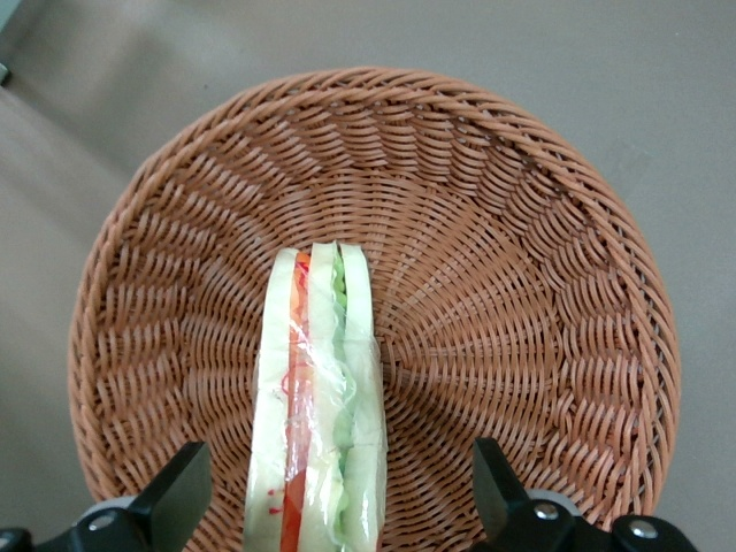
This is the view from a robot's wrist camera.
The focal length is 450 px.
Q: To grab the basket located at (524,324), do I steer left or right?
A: right
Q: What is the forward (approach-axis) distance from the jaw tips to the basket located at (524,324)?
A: 0.082 metres
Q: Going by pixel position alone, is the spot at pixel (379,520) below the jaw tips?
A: yes
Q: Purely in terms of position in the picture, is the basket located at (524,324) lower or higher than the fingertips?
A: higher
